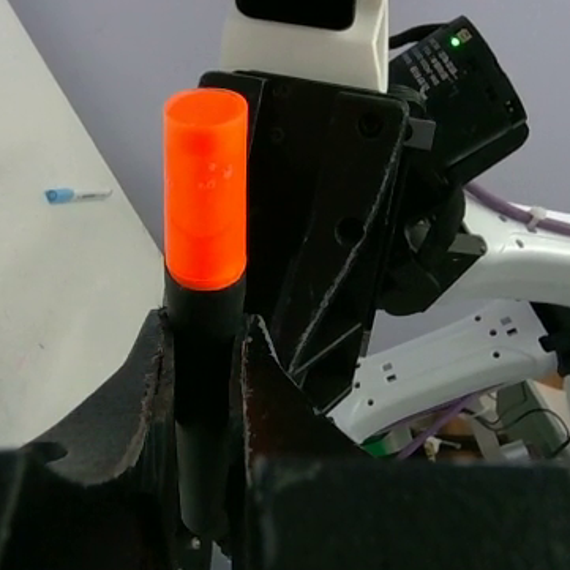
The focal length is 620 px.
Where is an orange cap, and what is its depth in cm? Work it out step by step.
Pixel: (206, 119)
Edges: (205, 89), (205, 289)
Apparent size = 289 - 89 = 200 px
Actual size ≈ 3.8 cm
Depth = focal length · actual size / apparent size = 620 · 3.8 / 200 = 11.8 cm
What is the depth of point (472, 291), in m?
0.358
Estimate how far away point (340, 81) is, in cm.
20.7
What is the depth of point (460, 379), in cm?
49.8
